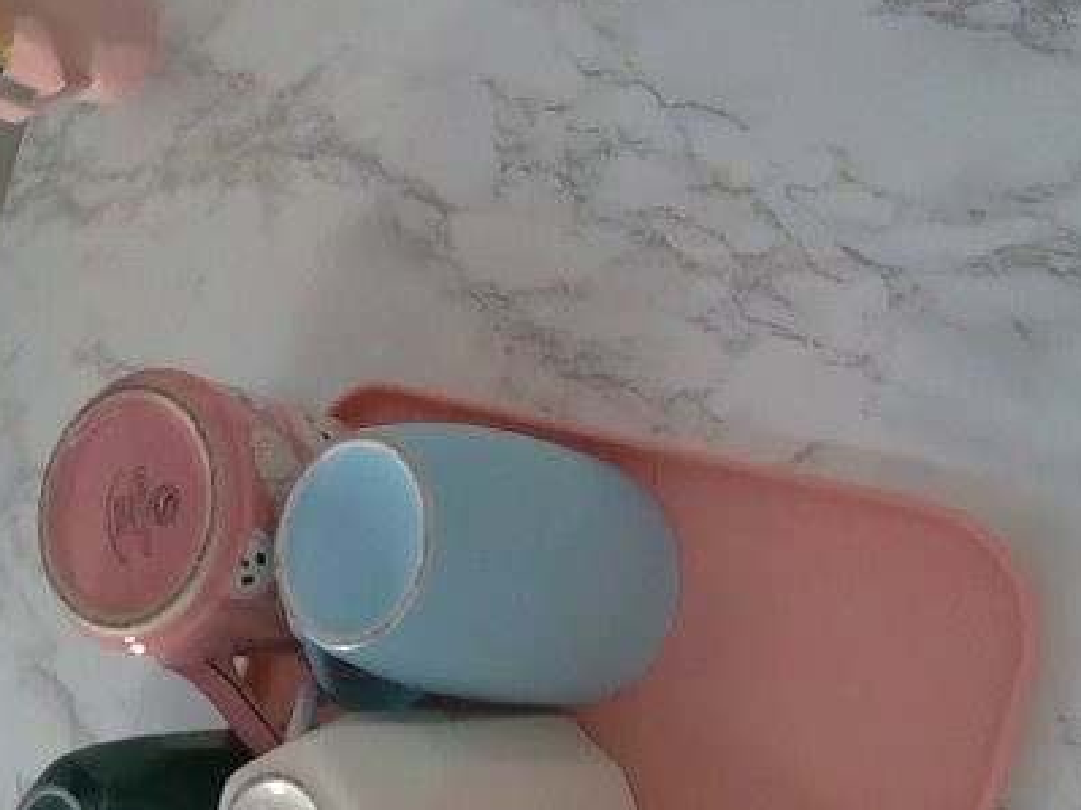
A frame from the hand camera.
**Which way should the camera pan to push the pink mug near <74, 23> further from the centre of the view, right or left?**
right

**Looking at the front of a transparency of this image, is the dark green mug near <142, 795> on the right or left of the blue mug near <486, 564>?**
left

**If someone wrongly assumed the dark green mug near <142, 795> and the pink mug near <74, 23> were equally far from the camera, would they underestimate or overestimate how big the pink mug near <74, 23> is compared with the dark green mug near <142, 795>?**
underestimate

**If a sensor reports each object's distance from the lens in meters, which reading would be lower, the blue mug near <486, 564> or the pink mug near <74, 23>?**
the blue mug

**Turn the photo upside down with a half-turn. Is the pink mug near <74, 23> then to the right or left of the blue mug near <486, 564>?**
right

